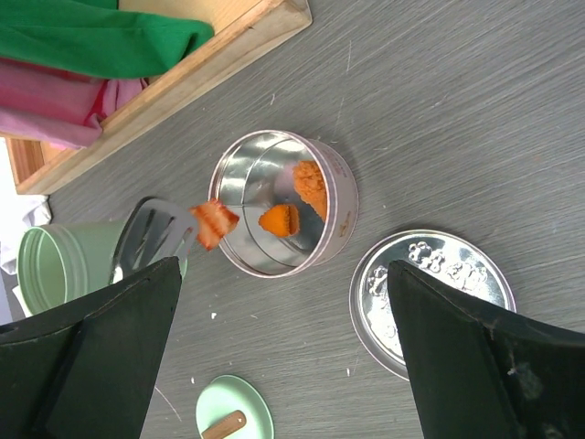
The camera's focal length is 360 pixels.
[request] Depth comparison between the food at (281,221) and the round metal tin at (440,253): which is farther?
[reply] the food
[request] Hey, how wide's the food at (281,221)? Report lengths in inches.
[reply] around 1.7 in
